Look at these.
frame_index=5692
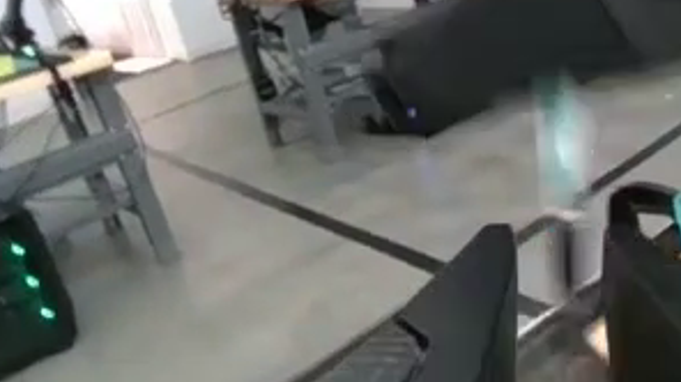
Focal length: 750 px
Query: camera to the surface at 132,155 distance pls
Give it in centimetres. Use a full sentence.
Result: The surface at 132,155 appears at a camera distance of 300 centimeters.
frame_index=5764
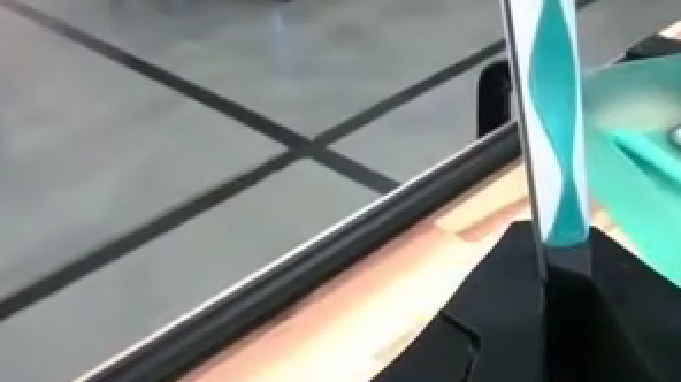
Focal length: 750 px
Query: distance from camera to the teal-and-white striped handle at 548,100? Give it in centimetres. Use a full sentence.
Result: The teal-and-white striped handle at 548,100 appears at a camera distance of 8 centimeters.
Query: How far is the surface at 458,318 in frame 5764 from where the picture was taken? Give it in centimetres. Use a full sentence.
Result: The z-distance from the camera to the surface at 458,318 in frame 5764 is 8 centimeters.
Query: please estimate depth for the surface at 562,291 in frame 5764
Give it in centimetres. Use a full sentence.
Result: The depth of the surface at 562,291 in frame 5764 is 9 centimeters.
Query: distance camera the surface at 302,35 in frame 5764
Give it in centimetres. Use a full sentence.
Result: In camera coordinates, the surface at 302,35 in frame 5764 has a depth of 313 centimeters.
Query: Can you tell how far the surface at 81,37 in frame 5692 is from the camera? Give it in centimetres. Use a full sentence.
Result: The camera is separated from the surface at 81,37 in frame 5692 by 312 centimeters.
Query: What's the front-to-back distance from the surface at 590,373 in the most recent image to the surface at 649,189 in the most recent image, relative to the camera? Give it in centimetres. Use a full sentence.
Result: The depth gap between the surface at 590,373 in the most recent image and the farther surface at 649,189 in the most recent image is 42 centimeters.
